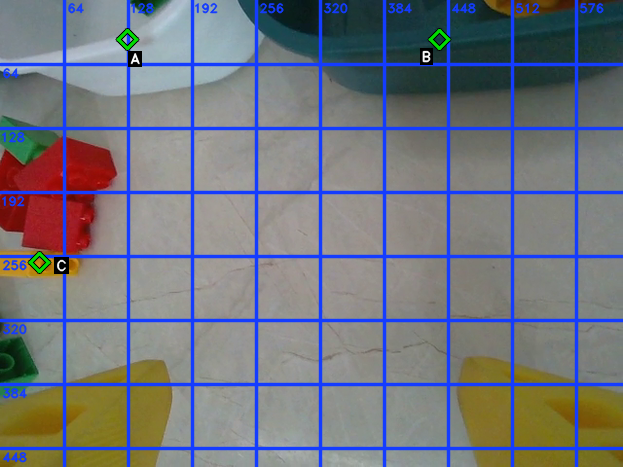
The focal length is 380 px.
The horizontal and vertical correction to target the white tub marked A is 75 millimeters to the left and 76 millimeters up.
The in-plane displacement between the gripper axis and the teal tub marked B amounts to 35 millimeters to the right and 75 millimeters up.
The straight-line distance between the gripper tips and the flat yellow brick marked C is 204 millimeters.
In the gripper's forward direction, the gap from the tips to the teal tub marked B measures 52 millimeters.
